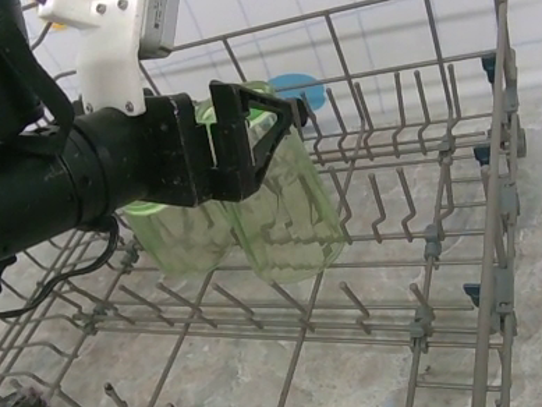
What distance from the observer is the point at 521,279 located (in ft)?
1.321

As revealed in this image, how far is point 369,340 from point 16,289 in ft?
1.492

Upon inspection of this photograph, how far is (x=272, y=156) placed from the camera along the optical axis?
1.142ft

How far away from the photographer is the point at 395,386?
38.3cm

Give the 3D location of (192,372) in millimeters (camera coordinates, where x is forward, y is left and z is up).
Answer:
(465, 66, -145)

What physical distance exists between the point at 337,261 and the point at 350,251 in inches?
0.58

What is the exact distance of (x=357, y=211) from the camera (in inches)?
20.83

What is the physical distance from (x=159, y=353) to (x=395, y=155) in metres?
0.286

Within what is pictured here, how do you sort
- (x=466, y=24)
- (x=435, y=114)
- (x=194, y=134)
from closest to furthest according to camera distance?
(x=194, y=134) → (x=466, y=24) → (x=435, y=114)

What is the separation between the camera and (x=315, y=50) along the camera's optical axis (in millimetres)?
633

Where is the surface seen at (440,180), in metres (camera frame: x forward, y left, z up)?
(0.471, -0.149, 0.020)

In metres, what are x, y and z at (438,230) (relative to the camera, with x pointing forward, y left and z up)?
(0.411, -0.128, -0.021)

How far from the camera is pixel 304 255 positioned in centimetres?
42.6

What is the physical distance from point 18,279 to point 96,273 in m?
0.137

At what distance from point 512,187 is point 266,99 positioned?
6.88 inches

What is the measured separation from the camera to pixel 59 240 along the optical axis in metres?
0.704

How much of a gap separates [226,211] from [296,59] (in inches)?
12.57

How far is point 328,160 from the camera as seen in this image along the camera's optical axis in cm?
58.3

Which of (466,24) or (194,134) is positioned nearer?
(194,134)

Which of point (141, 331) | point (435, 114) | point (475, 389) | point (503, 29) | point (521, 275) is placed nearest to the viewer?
point (475, 389)

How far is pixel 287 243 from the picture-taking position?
413 mm

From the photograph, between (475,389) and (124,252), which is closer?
(475,389)

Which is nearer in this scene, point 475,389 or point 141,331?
point 475,389
